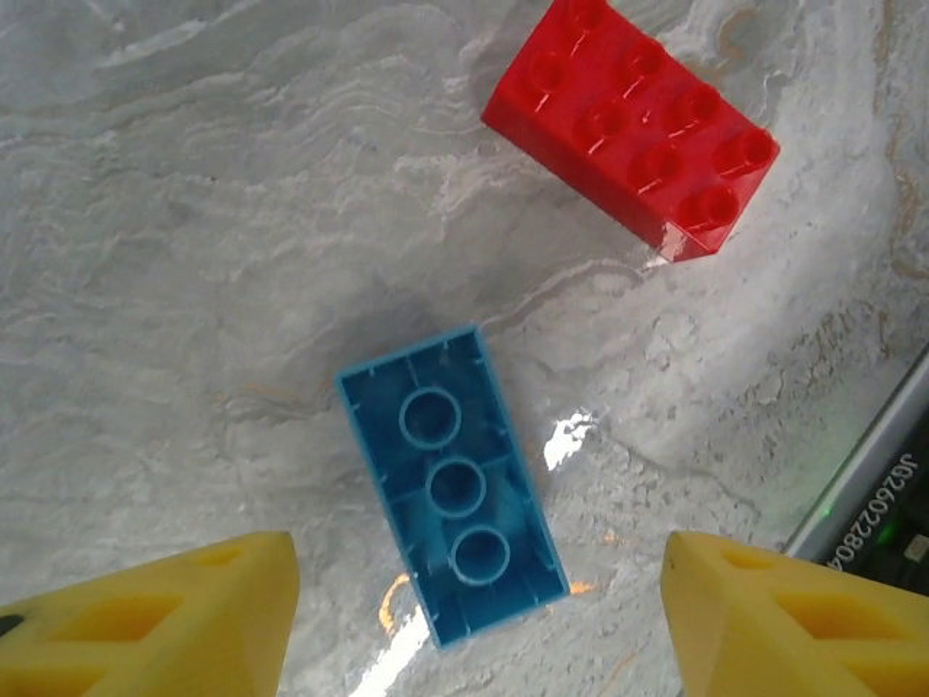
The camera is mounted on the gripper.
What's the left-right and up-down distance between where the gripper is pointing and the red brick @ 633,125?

right 1.3 inches, up 2.4 inches

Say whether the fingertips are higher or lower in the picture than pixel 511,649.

higher

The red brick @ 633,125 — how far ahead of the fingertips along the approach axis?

2.6 inches

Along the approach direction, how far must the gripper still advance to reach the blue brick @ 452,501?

1.1 inches

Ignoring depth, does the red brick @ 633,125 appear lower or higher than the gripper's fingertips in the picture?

higher

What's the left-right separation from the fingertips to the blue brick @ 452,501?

left 0.2 inches

